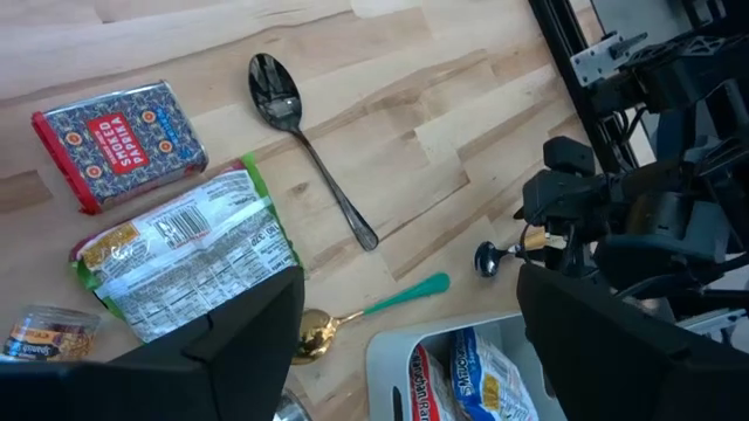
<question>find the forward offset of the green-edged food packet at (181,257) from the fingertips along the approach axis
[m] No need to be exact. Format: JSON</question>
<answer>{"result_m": 0.13}</answer>
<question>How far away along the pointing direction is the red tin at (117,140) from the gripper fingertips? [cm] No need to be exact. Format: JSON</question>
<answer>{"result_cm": 15}</answer>
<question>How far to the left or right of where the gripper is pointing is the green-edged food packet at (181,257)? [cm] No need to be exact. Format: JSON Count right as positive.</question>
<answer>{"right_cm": -14}</answer>
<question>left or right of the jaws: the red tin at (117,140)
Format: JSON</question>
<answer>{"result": "left"}</answer>
